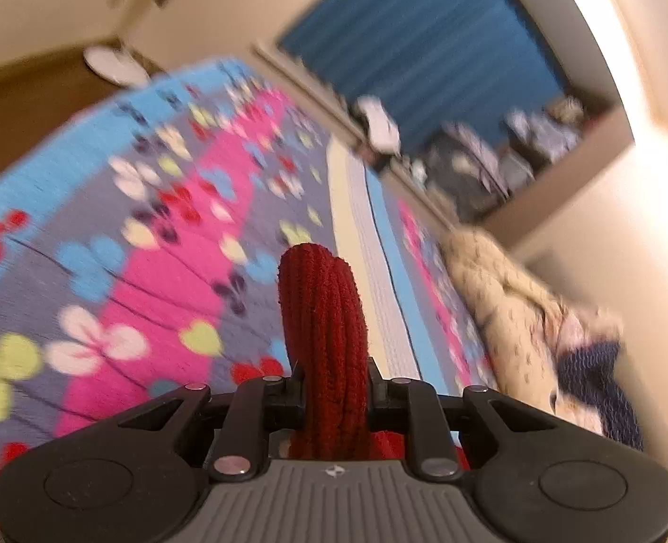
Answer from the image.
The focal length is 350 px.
1. Is the point at 553,183 in front of the red knit @ 322,331, as seen from the camera?
No.
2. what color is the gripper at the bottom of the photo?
the gripper is black and dark grey.
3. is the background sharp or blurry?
rather blurry
4. From this vantage point, how far off is the cream spotted garment @ 500,302 (centimeters)?
About 117.7 centimeters.
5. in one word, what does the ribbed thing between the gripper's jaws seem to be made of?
yarn
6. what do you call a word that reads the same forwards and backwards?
a palindrome
7. The point at 614,159 — depth (centimeters)?
About 193.6 centimeters.
8. How far away does the dark blue knit @ 594,387 sit from the point where this was shot (centimeters)?
About 109.4 centimeters.
